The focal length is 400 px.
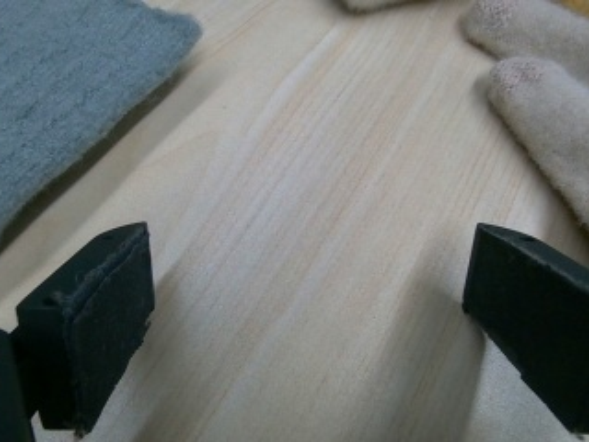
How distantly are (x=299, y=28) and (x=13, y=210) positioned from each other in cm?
11.8

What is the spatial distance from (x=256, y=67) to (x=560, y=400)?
0.13 metres

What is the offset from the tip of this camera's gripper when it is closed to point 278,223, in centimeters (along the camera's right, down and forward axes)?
(-0.9, -0.6, 0.1)

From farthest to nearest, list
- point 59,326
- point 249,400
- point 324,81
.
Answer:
point 324,81 > point 249,400 > point 59,326

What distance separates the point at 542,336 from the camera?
0.07m

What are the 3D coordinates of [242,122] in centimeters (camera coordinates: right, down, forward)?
(-1.7, -3.3, 13.1)

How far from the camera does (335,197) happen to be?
0.389 feet

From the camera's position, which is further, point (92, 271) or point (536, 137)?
point (536, 137)

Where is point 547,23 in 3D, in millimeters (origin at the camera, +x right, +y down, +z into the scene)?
(86, -67, 139)

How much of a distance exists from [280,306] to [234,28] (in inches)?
4.37

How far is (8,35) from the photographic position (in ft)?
0.43

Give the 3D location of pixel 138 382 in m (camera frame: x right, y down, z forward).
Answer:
(-0.037, 0.038, 0.092)

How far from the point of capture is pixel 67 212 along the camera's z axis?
0.367ft

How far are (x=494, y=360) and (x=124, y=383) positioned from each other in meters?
0.09

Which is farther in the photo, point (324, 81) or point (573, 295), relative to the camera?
point (324, 81)

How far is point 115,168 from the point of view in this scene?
0.393 feet

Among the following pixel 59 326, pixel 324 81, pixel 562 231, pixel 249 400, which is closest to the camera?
pixel 59 326

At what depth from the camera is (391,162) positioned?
126mm

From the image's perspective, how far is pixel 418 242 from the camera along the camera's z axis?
4.46 inches

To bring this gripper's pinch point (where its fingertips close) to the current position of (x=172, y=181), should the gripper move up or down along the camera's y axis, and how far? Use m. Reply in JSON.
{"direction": "up", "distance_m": 0.018}

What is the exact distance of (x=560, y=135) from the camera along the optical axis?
4.87 inches

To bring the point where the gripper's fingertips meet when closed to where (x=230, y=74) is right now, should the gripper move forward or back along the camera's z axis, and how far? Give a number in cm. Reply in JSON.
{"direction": "forward", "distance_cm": 2.8}

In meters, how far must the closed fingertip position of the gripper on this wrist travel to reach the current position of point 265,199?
0.02

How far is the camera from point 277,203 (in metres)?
0.12

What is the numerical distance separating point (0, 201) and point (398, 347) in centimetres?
10.6

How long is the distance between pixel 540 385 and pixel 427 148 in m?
0.08

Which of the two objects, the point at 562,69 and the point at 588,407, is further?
the point at 562,69
